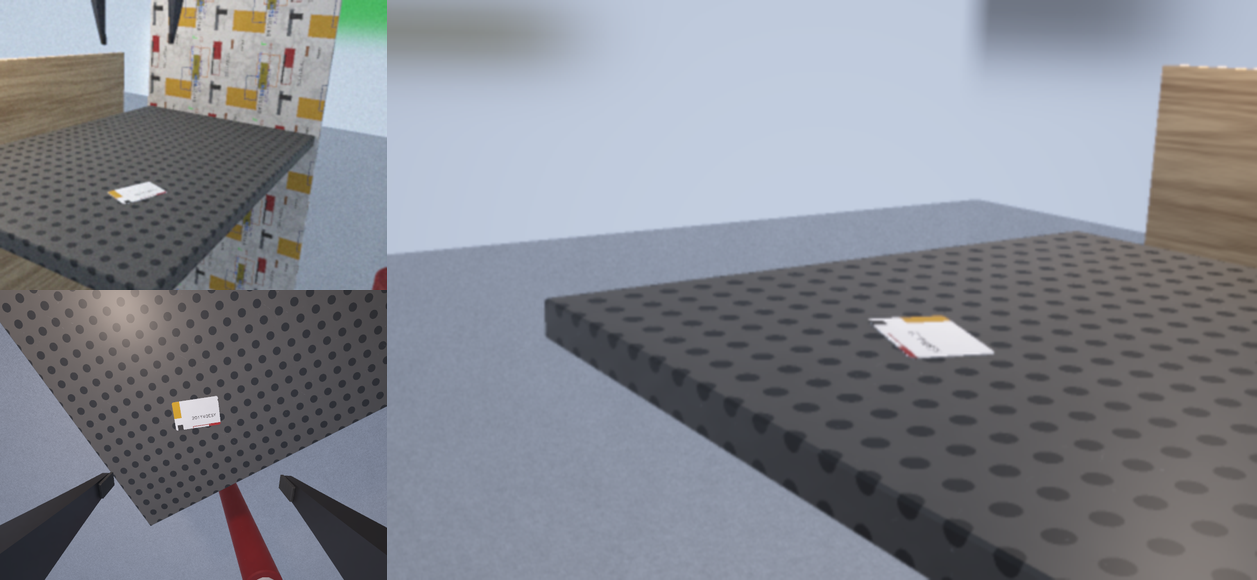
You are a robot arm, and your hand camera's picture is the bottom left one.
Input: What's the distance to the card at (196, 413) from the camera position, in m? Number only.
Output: 0.355
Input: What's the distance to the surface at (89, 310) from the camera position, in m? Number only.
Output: 0.311
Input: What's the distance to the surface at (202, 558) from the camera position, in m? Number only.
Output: 1.499
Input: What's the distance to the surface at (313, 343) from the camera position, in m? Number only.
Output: 0.329
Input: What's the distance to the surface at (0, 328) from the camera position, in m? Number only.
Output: 1.076
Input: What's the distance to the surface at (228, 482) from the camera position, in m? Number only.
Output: 0.393
